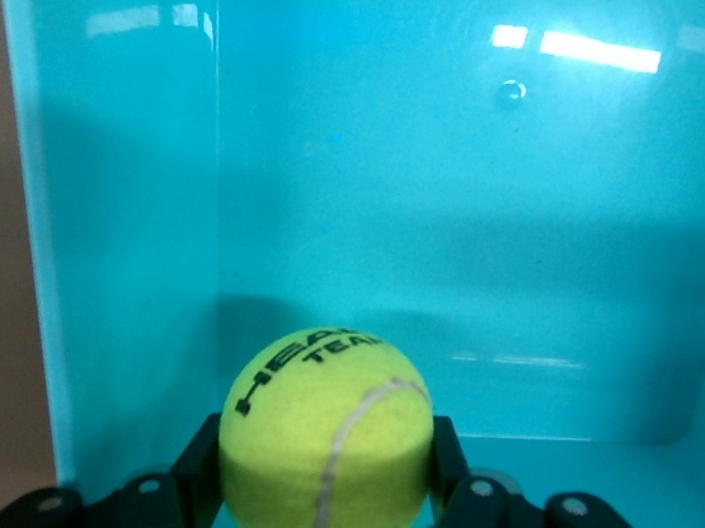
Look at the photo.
I want to know how far the spot at (208, 333) is from the tennis ball seen at (327, 439). Measure in cm. Return JSON. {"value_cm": 9.5}
Work out how far the spot at (4, 277) is from the spot at (371, 192). Measure in cm. Return JSON. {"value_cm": 15.2}
The spot at (208, 333) or the tennis ball seen at (327, 439), farther from camera? Return JSON. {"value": "spot at (208, 333)"}
